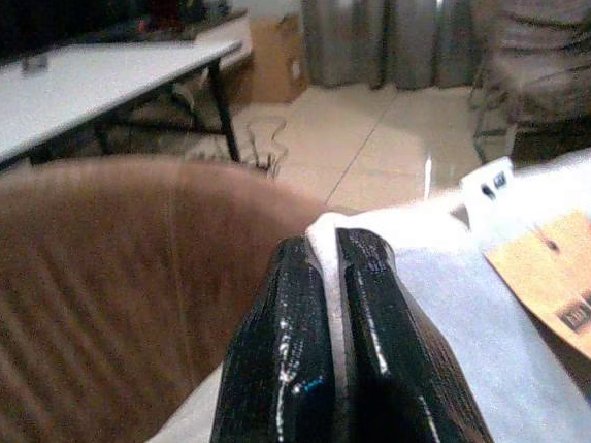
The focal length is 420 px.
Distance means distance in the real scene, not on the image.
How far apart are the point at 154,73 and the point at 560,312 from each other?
0.938m

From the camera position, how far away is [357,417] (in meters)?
0.066

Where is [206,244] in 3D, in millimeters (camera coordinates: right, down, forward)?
(-104, 26, 494)

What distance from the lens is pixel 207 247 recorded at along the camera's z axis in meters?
0.494

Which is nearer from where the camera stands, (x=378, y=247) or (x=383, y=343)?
(x=383, y=343)

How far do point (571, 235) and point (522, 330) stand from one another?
43 mm

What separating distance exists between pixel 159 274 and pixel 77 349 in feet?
0.404

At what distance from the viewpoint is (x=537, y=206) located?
0.149 metres

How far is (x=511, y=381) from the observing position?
113 mm

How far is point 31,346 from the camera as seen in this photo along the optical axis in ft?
1.517

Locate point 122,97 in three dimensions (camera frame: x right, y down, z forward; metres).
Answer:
(-0.328, -0.235, 0.790)

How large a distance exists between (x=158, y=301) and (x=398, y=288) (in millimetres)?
473

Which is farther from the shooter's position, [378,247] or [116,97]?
[116,97]

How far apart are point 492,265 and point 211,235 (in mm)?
397

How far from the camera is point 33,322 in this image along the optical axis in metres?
0.464

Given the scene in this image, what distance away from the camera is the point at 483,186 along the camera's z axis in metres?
0.155

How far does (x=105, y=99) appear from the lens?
79.0 centimetres

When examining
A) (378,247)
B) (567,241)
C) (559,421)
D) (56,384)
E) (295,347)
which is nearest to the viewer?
(295,347)

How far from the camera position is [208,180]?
52.7 centimetres

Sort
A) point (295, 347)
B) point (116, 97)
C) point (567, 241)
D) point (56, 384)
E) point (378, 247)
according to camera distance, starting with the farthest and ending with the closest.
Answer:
point (116, 97)
point (56, 384)
point (567, 241)
point (378, 247)
point (295, 347)

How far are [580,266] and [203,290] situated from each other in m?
0.420

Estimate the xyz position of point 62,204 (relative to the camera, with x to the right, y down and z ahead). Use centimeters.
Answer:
(-27.4, -1.9, 49.1)

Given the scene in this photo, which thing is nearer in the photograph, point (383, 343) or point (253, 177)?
point (383, 343)
